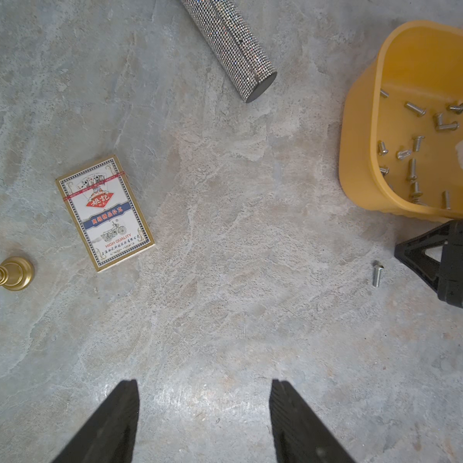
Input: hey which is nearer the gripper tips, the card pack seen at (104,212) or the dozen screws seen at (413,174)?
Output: card pack
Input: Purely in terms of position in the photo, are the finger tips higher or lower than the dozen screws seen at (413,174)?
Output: lower
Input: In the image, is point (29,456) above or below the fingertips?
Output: below
